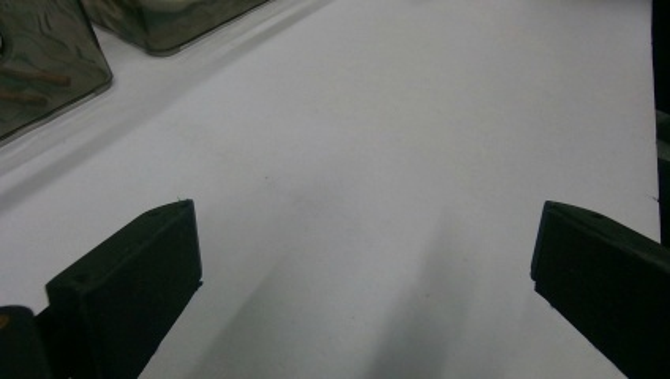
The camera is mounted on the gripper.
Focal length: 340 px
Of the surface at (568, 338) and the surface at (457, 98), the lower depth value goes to the surface at (568, 338).
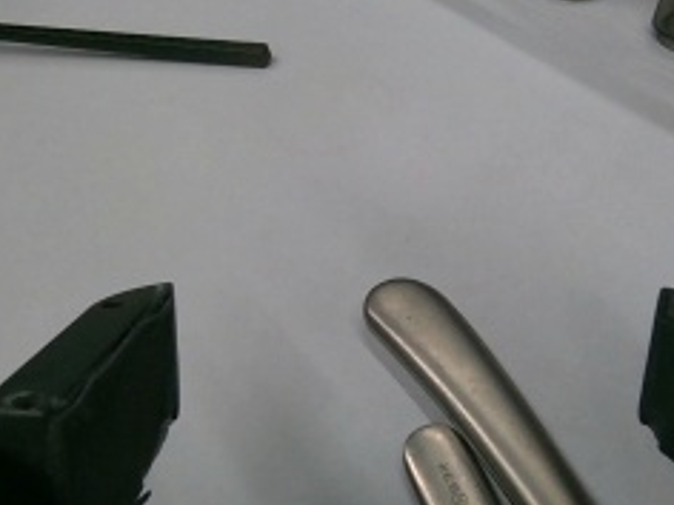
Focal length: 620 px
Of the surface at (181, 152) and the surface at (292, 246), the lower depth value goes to the surface at (292, 246).
